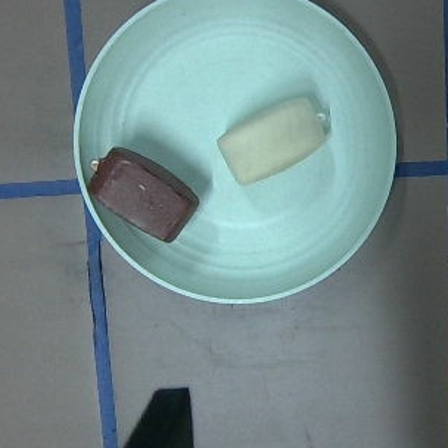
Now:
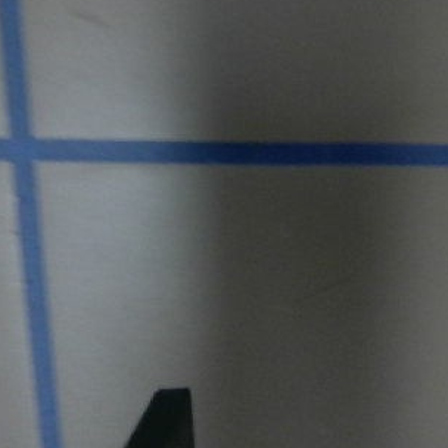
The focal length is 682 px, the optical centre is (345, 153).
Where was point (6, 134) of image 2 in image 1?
[446, 158]
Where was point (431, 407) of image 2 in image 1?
out of view
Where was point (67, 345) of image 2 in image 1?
out of view
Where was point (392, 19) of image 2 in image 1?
out of view
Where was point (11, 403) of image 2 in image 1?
[439, 345]
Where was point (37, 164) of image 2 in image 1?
out of view
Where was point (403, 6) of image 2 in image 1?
out of view
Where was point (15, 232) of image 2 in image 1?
out of view
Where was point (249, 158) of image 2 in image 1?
out of view
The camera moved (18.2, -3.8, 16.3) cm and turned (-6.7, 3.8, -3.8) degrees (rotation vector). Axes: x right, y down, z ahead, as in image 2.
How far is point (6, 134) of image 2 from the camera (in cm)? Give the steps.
In image 1: (446, 158)
Lens distortion: small
With the camera's turn undone = (446, 158) rotated by (6.7, -3.8, 3.8) degrees = (403, 83)
Disparity in x = 403 - 6 = 397 px
Pixels from centre = 403 - 345 = 58 px
Depth = (focal length * move right - pixels from centre * move ahead) / disparity = (682 * 18.2 - 58 * 16.3) / 397 = (12412.4 - 945.4) / 397 = 11467 / 397 = 28.9 cm
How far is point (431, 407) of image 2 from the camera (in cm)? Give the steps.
In image 1: out of view, so can't triangulate
Estimated depth ~ 33.1 cm
